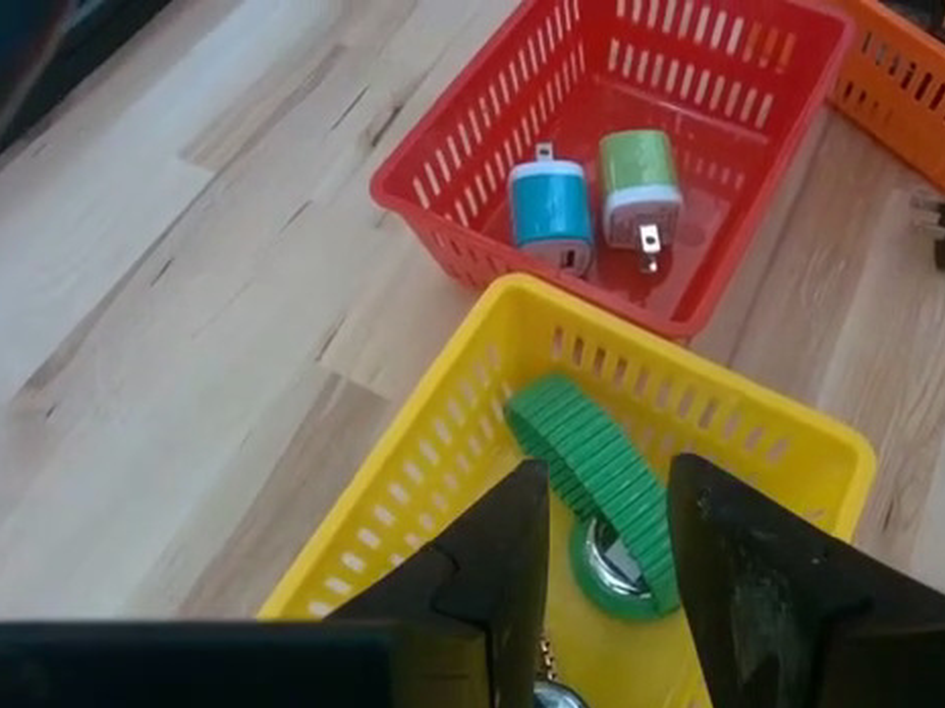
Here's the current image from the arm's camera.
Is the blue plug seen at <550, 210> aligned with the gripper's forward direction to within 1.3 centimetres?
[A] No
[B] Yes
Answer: [A] No
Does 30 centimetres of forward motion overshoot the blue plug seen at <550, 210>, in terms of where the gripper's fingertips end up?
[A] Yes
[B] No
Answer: [A] Yes
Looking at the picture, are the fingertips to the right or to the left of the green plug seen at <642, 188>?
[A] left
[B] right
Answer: [A] left
